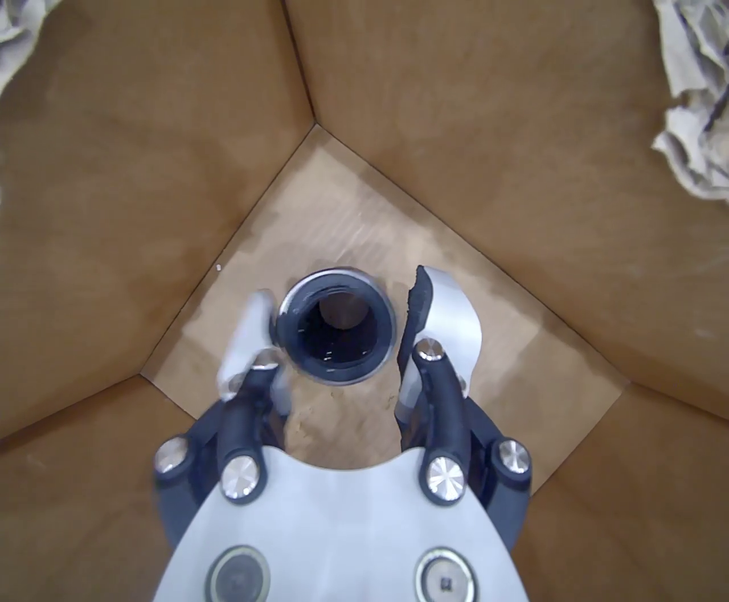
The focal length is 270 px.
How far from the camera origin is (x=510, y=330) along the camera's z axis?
0.18 metres

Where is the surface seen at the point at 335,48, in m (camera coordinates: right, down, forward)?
(-0.007, -0.089, 0.096)

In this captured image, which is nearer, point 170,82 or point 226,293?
point 170,82

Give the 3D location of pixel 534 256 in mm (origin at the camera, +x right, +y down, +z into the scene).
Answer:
(91, -17, 132)

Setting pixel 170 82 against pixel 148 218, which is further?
pixel 148 218

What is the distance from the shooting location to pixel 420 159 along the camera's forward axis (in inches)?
5.03

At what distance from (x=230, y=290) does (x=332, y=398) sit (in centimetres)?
10.2

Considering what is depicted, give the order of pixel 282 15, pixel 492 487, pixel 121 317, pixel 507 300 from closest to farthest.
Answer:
pixel 492 487 < pixel 282 15 < pixel 121 317 < pixel 507 300

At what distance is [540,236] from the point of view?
0.11 meters

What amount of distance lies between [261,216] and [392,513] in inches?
6.79

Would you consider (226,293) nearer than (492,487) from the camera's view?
No

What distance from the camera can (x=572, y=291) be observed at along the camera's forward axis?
13.3 centimetres

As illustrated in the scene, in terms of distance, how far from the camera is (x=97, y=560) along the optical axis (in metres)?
0.10

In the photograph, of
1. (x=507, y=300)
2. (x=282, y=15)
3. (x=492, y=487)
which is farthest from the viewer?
(x=507, y=300)

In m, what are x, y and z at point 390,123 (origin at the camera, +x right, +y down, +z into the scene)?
(0.016, -0.073, 0.117)

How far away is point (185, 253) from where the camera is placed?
0.477 ft

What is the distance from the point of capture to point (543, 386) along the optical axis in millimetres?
181

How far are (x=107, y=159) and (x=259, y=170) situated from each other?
8.5 centimetres

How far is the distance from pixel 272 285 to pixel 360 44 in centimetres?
13.8

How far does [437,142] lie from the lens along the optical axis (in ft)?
0.35

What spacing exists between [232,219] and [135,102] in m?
0.10

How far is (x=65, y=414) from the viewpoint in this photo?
134 mm

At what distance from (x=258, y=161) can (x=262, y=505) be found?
153 mm
